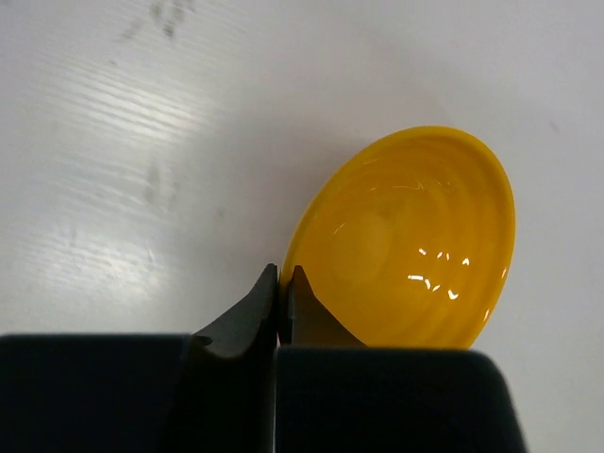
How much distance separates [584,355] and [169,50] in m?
0.36

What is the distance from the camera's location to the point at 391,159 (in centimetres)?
15.9

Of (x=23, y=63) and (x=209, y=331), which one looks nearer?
(x=209, y=331)

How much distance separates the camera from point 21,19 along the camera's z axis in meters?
0.16

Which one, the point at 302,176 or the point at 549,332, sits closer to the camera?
the point at 302,176

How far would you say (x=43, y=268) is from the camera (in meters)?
0.19

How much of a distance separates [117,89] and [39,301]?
0.12m

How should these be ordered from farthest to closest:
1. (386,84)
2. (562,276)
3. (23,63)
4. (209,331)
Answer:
(562,276), (386,84), (23,63), (209,331)

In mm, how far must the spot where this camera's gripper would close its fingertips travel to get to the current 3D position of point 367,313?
61

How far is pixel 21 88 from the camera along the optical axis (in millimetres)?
169

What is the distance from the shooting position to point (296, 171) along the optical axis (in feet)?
0.68

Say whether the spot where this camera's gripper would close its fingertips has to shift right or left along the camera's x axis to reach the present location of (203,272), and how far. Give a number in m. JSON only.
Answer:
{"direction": "left", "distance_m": 0.049}

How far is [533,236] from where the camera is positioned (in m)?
0.25

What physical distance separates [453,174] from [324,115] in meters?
0.08

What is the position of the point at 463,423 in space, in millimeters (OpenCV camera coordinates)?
(13, 15, 29)

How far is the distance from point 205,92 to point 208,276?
99 millimetres

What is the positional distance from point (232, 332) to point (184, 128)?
138 mm

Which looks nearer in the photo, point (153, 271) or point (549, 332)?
point (153, 271)

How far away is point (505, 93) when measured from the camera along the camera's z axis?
0.738 ft

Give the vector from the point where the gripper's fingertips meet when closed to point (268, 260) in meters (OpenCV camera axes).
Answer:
(-0.013, 0.001, 0.065)

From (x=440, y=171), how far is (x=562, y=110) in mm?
135

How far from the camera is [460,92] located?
218 millimetres

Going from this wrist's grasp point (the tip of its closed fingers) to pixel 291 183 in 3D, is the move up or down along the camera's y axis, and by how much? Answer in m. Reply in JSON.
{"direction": "up", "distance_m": 0.043}

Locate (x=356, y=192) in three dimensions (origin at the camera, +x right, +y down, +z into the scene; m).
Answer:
(0.026, -0.017, 0.173)

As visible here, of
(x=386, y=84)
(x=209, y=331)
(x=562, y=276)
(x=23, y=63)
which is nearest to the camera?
(x=209, y=331)

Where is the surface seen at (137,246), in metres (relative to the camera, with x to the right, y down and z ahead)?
(-0.087, 0.010, 0.196)

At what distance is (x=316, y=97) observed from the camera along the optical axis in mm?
200
